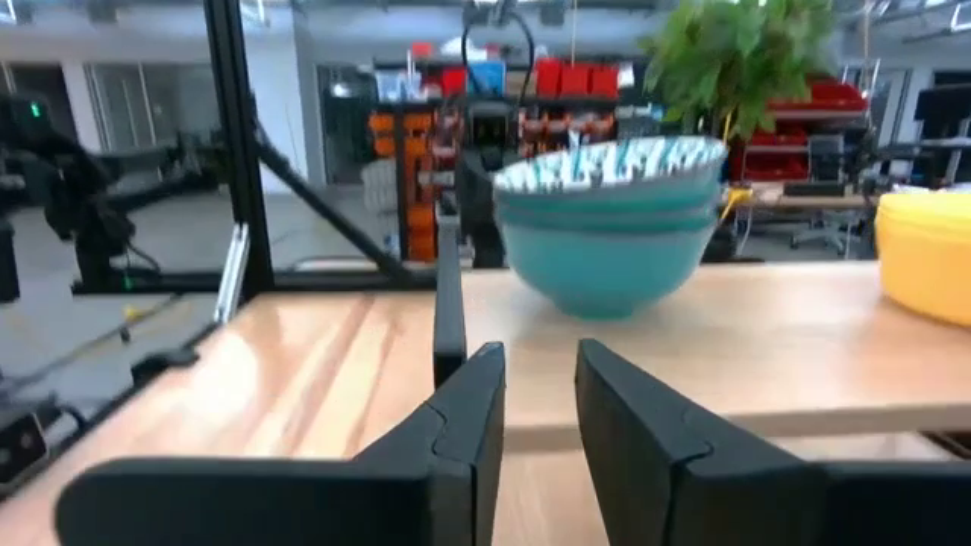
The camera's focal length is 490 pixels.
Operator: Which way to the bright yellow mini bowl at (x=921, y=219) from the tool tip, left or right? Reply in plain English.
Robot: Hmm, right.
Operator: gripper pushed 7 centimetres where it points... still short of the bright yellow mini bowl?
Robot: Yes
